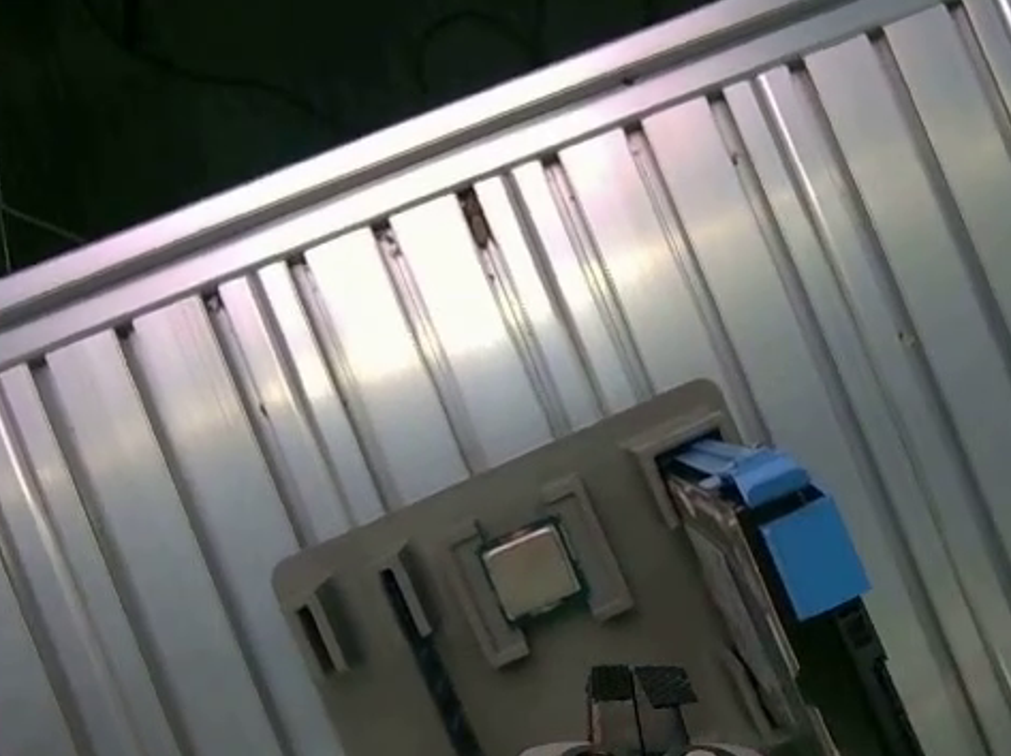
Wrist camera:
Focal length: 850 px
<question>Suppose both were swapped for identical balls at the same spots. Which ball would appear larger, the chip seen at (531, 571) or the disk?</question>
<answer>the disk</answer>
<question>To stop the chip seen at (531, 571) from being pushed sideways into the disk, which side of the chip seen at (531, 571) should a stopper go on, left or right, as the camera sees it?</question>
<answer>right</answer>
<question>If the chip seen at (531, 571) gets picked up only if it is not farther from the camera than the disk, does the chip seen at (531, 571) get picked up?</question>
<answer>no</answer>
<question>If this image were projected onto a thin translucent screen, which side of the chip seen at (531, 571) would the disk seem to be on, right or left, to someone standing behind the screen?</question>
<answer>left</answer>
